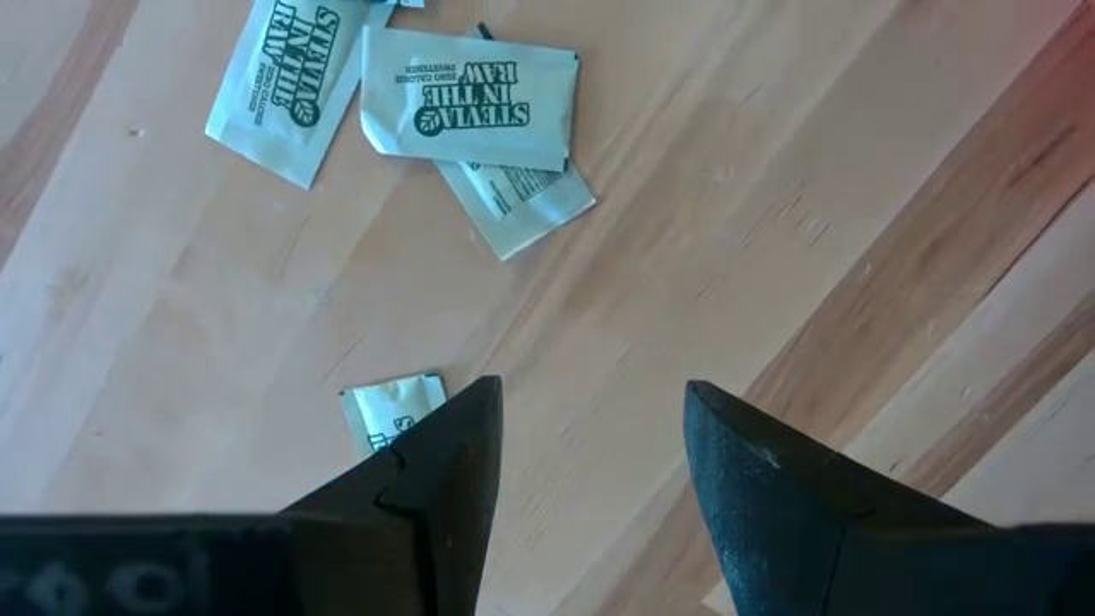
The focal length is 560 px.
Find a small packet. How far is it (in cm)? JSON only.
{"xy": [390, 411], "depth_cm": 19.1}
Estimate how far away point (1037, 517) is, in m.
0.207
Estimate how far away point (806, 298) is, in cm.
18.5
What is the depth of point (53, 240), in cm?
17.5
